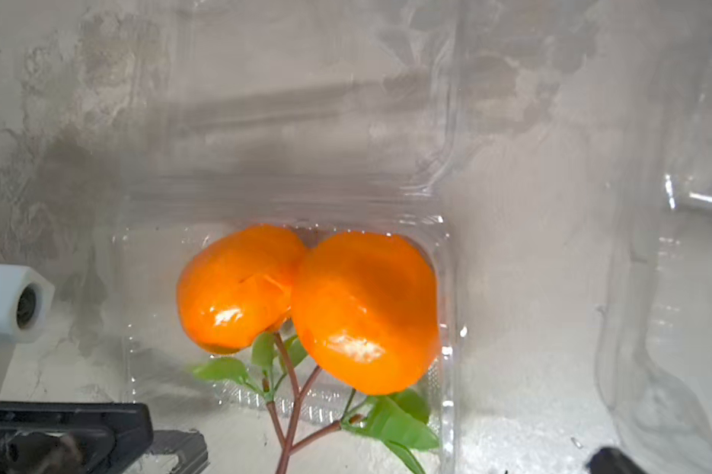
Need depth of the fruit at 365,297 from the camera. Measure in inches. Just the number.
7.7
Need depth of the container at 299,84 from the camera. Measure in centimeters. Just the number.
25.9
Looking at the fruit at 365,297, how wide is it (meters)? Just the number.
0.058
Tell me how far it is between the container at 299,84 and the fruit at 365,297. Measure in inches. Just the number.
4.5
